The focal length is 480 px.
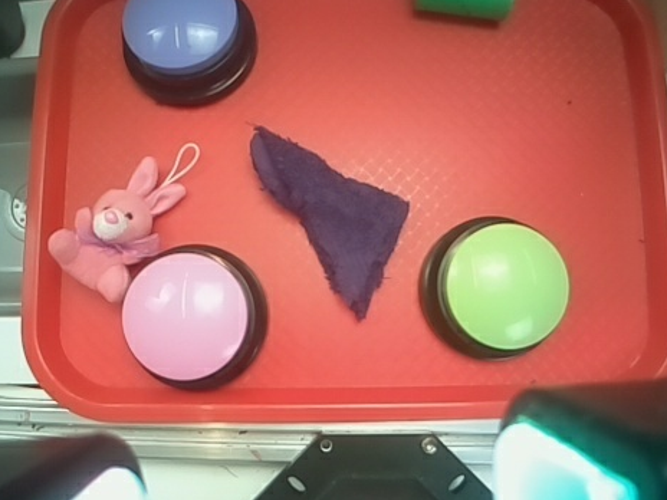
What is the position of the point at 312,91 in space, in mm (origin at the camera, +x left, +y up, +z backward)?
(14, 103, -317)

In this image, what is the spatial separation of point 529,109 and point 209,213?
0.220 metres

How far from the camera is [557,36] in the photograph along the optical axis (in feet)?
1.076

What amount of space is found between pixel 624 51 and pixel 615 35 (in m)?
0.013

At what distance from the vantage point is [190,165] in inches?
11.81

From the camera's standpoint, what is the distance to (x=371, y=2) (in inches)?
12.97

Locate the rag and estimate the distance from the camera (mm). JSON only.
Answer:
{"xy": [331, 217], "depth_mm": 293}

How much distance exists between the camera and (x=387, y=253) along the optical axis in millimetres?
292

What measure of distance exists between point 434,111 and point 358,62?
60 millimetres

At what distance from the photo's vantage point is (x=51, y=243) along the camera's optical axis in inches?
9.95

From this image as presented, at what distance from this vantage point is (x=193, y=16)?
0.948 ft

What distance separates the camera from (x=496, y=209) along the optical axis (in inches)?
11.99

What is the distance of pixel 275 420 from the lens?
0.266 m

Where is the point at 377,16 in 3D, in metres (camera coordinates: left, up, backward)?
(-0.029, 0.157, -0.327)

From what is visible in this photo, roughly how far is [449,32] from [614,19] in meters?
0.121
